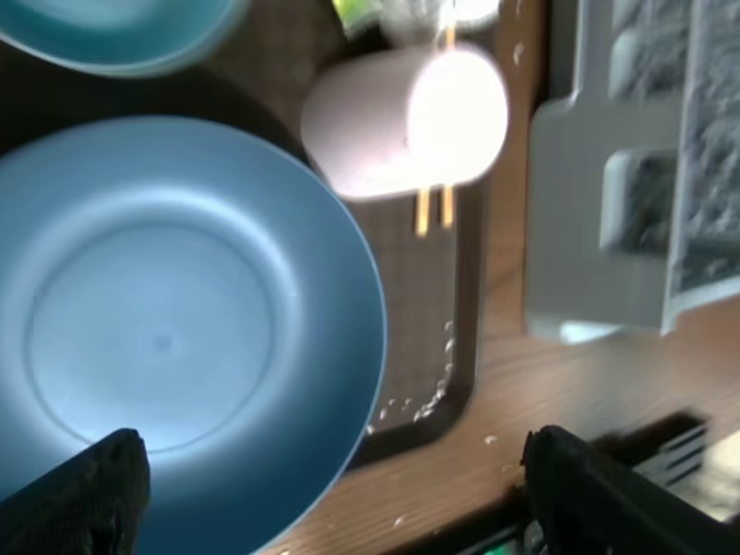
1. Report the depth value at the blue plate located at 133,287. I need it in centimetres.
23.7 centimetres.
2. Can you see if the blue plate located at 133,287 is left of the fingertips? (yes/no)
Yes.
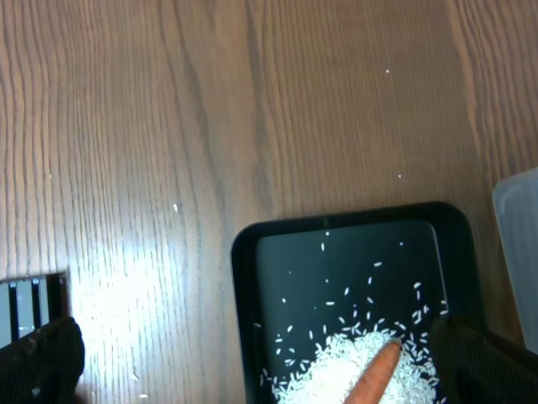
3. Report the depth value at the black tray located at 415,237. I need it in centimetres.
32.2 centimetres.
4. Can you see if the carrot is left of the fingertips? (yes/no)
No.
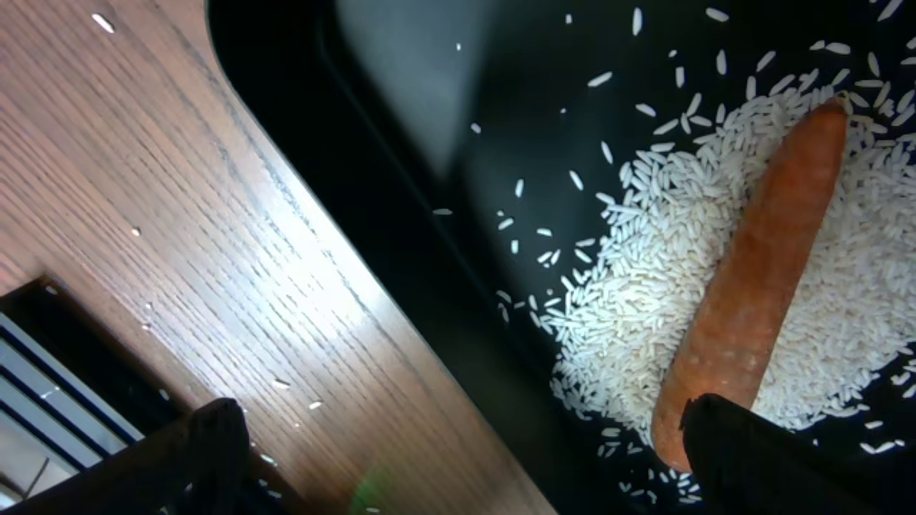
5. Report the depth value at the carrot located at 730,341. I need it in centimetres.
14.3 centimetres.
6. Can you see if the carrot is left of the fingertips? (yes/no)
No.
